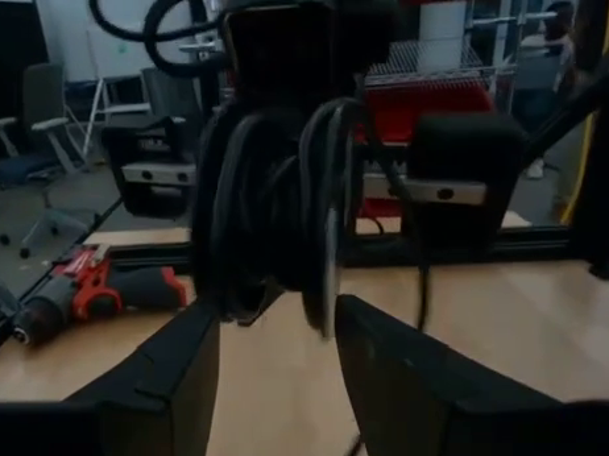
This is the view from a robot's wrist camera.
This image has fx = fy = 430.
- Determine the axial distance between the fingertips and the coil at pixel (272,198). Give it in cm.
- 2.4cm
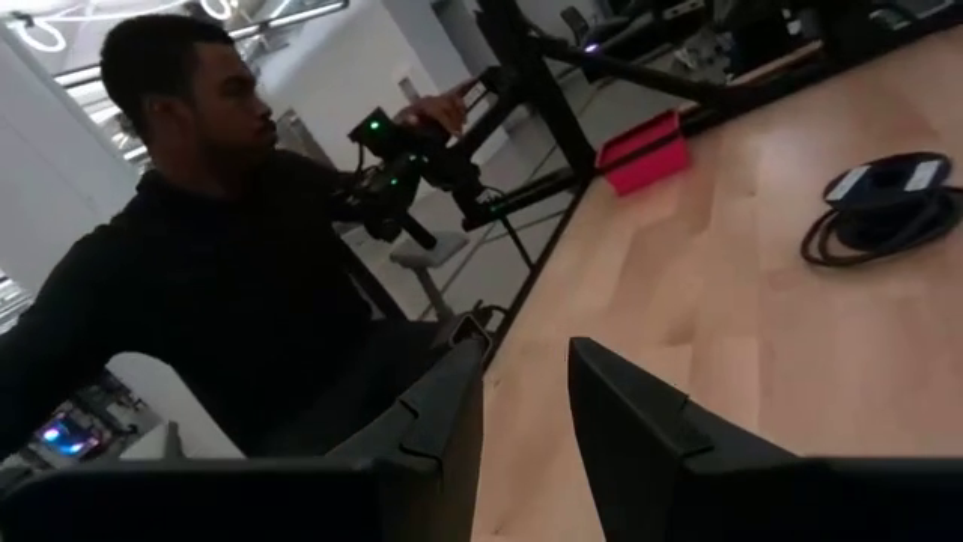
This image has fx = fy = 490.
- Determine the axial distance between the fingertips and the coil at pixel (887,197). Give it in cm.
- 20.6cm
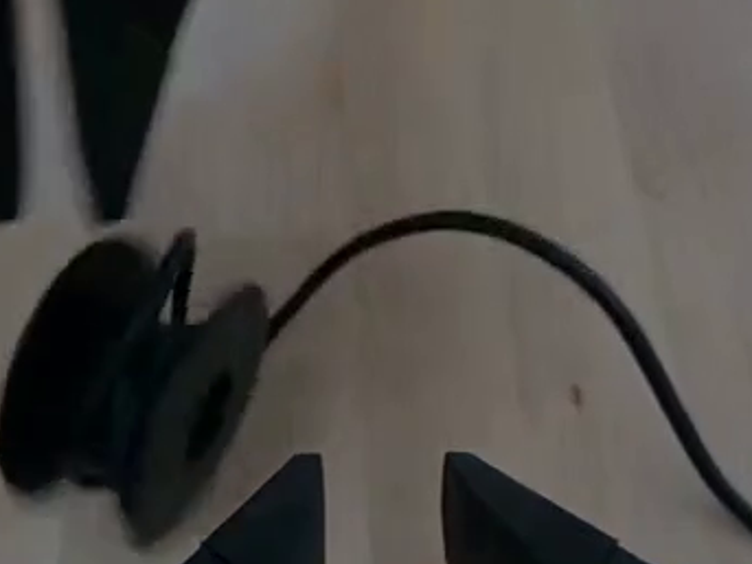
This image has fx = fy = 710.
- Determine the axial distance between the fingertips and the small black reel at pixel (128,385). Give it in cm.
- 4.5cm
